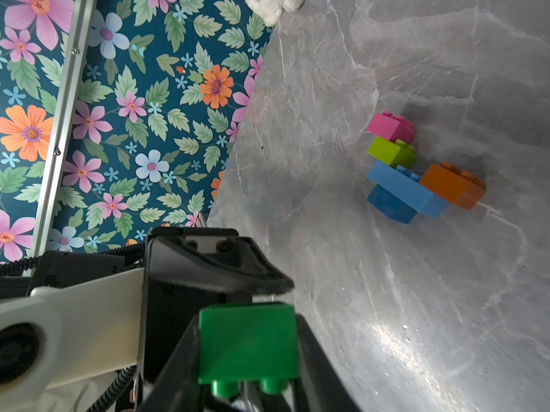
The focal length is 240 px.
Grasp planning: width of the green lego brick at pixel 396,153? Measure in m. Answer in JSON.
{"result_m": 0.027}
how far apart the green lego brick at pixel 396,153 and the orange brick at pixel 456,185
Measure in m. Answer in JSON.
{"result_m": 0.059}
